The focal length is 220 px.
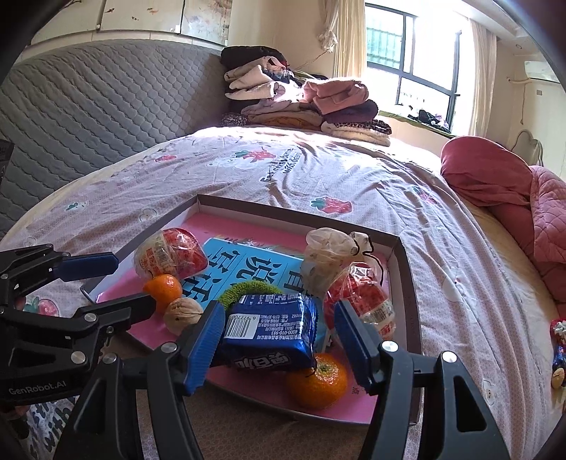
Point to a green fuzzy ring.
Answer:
(248, 288)

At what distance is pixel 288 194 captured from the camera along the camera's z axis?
38.4 cm

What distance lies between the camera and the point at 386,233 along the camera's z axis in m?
0.254

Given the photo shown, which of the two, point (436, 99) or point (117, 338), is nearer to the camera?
point (117, 338)

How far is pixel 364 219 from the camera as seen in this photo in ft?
1.102

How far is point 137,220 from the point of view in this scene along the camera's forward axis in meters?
0.287

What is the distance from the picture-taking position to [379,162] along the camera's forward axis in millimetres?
590

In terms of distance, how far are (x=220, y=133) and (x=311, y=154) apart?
425mm

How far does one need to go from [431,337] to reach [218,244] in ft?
0.862

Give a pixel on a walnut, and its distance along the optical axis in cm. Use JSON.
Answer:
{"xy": [182, 313], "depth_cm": 14.8}

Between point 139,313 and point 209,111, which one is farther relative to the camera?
point 209,111

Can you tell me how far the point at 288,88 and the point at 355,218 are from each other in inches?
44.16

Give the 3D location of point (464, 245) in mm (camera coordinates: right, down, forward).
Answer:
(338, -4, 295)

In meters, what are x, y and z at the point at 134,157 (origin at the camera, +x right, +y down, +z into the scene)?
(-0.498, -0.306, 0.572)

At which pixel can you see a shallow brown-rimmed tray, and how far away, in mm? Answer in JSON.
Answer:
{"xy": [283, 214], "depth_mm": 289}

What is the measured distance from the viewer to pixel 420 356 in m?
0.068

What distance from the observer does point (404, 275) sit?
0.678 ft

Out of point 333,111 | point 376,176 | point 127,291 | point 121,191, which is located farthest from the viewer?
point 333,111

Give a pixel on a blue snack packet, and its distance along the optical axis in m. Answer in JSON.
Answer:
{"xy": [269, 333], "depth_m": 0.119}

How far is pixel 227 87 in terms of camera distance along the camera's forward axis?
108.4cm

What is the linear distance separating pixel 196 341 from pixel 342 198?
36.9 centimetres
